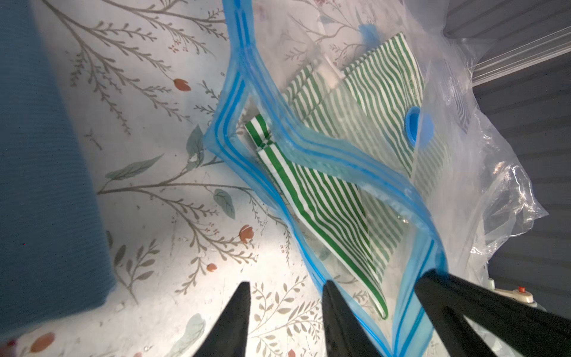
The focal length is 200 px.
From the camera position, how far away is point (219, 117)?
0.14 meters

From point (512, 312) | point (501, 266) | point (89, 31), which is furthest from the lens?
point (501, 266)

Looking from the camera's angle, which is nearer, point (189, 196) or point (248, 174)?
point (189, 196)

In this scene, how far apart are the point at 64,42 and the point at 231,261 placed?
145 millimetres

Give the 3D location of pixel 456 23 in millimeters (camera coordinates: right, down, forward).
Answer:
(364, -307, 425)

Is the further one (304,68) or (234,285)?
(304,68)

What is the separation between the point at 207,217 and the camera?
13.3 cm

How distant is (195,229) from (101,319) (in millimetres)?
57

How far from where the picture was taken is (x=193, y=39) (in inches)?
5.42

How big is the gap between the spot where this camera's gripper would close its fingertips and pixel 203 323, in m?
0.07

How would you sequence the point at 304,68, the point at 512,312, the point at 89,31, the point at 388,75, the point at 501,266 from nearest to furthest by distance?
the point at 512,312 < the point at 89,31 < the point at 304,68 < the point at 388,75 < the point at 501,266

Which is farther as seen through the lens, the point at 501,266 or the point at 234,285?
the point at 501,266

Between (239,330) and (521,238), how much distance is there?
71.2 cm

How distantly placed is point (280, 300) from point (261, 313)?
1.7 cm

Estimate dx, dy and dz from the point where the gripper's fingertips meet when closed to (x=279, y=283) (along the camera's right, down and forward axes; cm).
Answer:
(-0.4, 2.8, 6.5)

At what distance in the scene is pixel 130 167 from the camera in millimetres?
112

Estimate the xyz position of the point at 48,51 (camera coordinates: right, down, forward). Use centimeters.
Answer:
(-11.6, -5.8, 9.8)

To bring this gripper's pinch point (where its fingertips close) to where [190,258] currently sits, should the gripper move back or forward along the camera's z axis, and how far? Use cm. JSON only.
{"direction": "forward", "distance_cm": 3.0}

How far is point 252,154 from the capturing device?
0.506 feet

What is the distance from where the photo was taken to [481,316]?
0.271 ft

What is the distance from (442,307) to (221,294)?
12.5cm

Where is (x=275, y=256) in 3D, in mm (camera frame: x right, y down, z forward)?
(-8, 58, 160)

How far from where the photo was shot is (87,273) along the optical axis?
0.236 ft

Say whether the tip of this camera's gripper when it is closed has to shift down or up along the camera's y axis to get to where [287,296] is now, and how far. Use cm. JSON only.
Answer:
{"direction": "down", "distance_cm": 3.9}

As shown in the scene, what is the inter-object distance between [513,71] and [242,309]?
0.79 m

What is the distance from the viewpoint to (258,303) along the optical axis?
0.15 metres

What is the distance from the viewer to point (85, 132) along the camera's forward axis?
103mm
